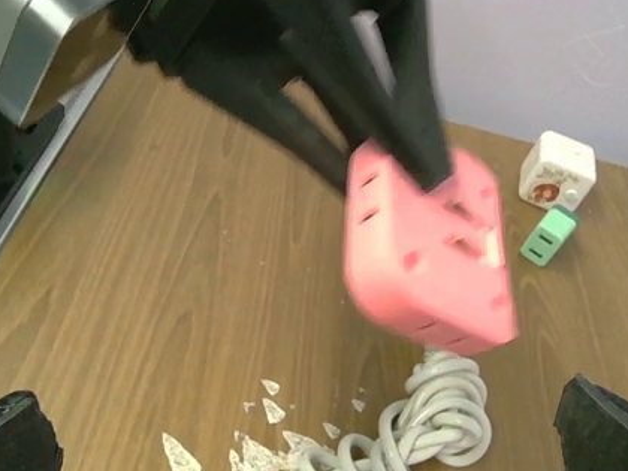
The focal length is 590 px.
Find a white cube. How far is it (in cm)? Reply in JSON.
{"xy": [559, 174], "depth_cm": 55.7}
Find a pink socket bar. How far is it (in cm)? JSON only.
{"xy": [426, 271], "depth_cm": 15.6}
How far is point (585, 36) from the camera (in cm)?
63.8
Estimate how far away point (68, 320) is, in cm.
37.3
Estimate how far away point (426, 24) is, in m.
0.18
